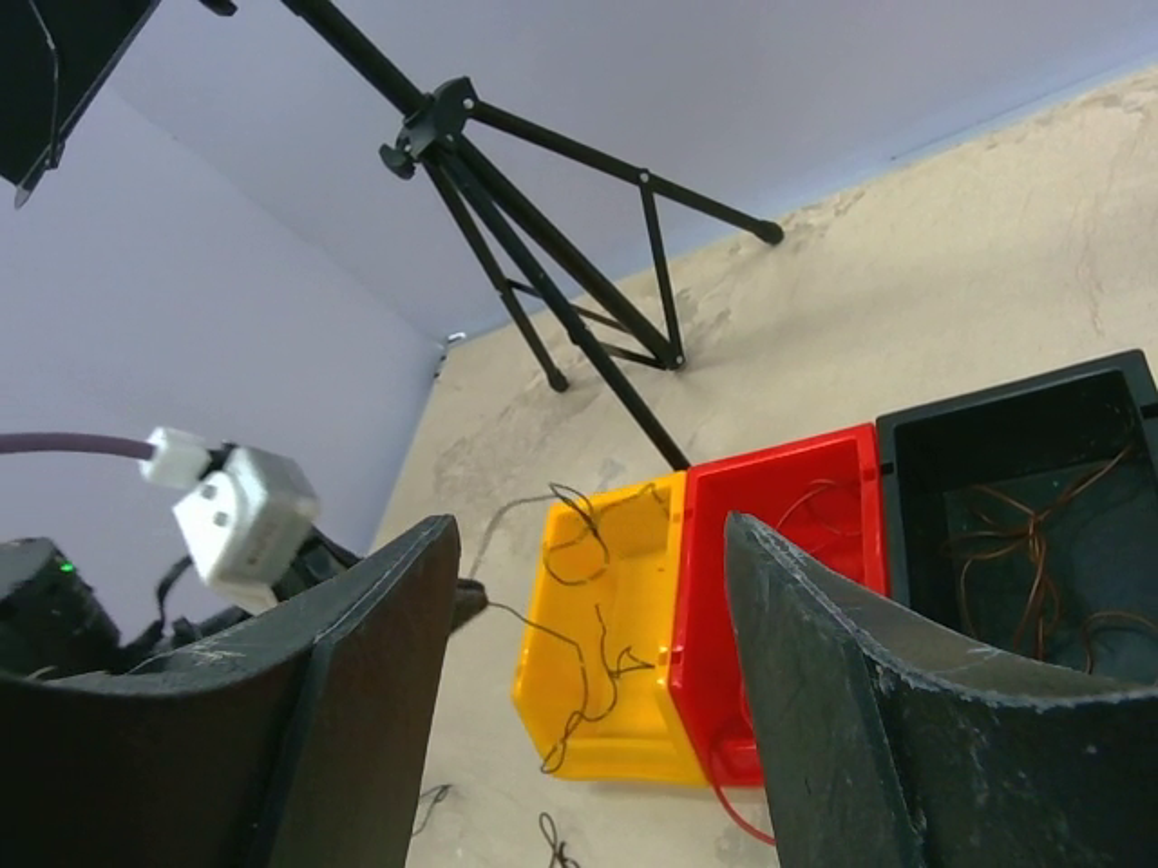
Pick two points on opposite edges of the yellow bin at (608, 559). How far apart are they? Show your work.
Real span ~ 17.9 cm
Edge pixels: (593, 498), (611, 778)
Apparent span = sqrt((611 - 593)**2 + (778 - 498)**2) = 281 px
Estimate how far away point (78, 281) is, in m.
0.710
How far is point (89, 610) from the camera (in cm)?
27.7
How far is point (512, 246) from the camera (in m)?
0.464
